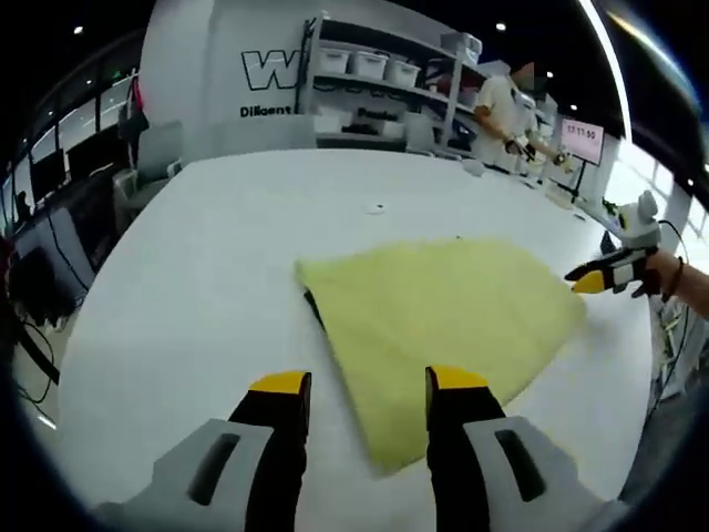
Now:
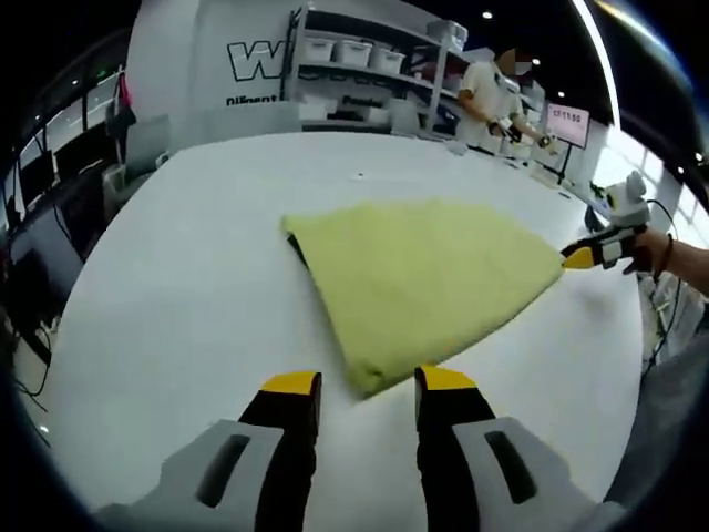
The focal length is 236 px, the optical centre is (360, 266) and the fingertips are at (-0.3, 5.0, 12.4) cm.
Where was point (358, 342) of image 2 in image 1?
[378, 417]
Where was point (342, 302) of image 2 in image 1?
[360, 367]
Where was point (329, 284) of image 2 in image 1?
[346, 346]
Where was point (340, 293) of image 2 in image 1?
[358, 356]
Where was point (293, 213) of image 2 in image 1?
[308, 257]
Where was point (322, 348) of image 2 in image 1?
[342, 420]
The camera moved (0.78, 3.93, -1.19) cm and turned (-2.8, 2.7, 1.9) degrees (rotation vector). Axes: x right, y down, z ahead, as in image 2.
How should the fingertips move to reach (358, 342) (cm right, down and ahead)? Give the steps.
In image 1: (378, 417)
Lens distortion: too large to triangulate
Depth by eye: about 14.8 cm
Right of the camera = (x - centre x) * depth / focal length = (358 - 360) * 14.8 / 236 = -0.1 cm
Down from the camera = (y - centre y) * depth / focal length = (342 - 266) * 14.8 / 236 = 4.8 cm
From the fingertips = (right, down, depth) - fingertips = (-0.1, 4.8, 14.8) - (-0.3, 5.0, 12.4) = (0.2, -0.2, 2.4) cm
Between the fingers? no
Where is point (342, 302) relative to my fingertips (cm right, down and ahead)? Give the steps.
In image 1: (360, 367)
Lens distortion: too large to triangulate
Depth by eye: about 17.1 cm
Right of the camera = (x - centre x) * depth / focal length = (342 - 360) * 17.1 / 236 = -1.3 cm
Down from the camera = (y - centre y) * depth / focal length = (302 - 266) * 17.1 / 236 = 2.6 cm
From the fingertips = (right, down, depth) - fingertips = (-1.3, 2.6, 17.1) - (-0.3, 5.0, 12.4) = (-1.0, -2.4, 4.7) cm
Between the fingers? no
